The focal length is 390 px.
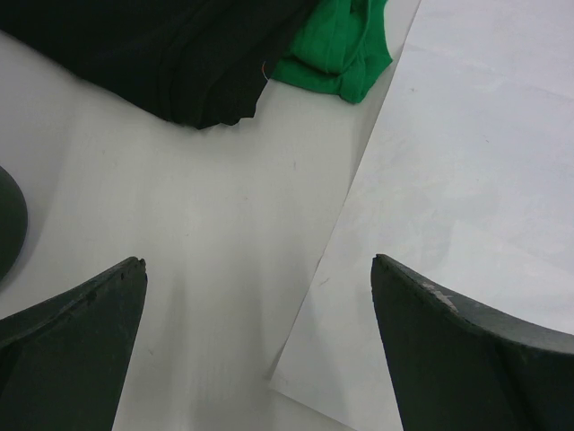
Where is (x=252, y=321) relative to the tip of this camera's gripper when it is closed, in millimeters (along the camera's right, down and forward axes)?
(-6, 33, 41)

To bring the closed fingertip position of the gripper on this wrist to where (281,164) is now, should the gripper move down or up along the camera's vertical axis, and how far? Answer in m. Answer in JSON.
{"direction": "up", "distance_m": 0.049}

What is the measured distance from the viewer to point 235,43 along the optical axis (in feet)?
0.708

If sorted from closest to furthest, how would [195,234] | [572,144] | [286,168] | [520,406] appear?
[520,406]
[195,234]
[286,168]
[572,144]

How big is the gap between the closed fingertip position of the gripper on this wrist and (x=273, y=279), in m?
0.054

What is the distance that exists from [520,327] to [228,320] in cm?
13.4

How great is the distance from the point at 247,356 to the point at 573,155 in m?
0.238

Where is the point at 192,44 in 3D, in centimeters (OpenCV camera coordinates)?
(-5.3, -9.5, 21.3)

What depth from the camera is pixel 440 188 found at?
0.767 feet

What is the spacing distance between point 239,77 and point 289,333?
14.1cm

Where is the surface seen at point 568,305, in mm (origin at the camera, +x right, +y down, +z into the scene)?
(144, 46, 207)

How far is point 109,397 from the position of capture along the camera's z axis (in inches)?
4.28

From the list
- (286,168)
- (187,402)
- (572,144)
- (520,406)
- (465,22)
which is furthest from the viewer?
(465,22)

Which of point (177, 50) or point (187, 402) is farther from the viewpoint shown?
point (177, 50)

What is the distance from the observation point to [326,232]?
216mm

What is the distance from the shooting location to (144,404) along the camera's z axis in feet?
0.551

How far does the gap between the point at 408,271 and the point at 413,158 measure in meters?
0.134

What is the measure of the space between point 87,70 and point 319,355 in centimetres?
22.0

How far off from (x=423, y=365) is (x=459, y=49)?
267 millimetres

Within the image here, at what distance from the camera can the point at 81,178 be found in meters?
0.216

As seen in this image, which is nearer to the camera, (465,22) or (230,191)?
(230,191)

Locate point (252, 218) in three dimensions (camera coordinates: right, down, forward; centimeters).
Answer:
(-2.0, 0.2, 21.5)

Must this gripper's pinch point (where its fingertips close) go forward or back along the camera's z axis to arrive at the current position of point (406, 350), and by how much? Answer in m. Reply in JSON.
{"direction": "back", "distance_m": 0.035}

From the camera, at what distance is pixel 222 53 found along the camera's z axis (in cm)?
21.3

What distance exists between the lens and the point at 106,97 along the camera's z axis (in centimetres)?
24.5

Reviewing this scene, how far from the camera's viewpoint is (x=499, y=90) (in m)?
0.278

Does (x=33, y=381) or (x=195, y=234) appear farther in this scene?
(x=195, y=234)
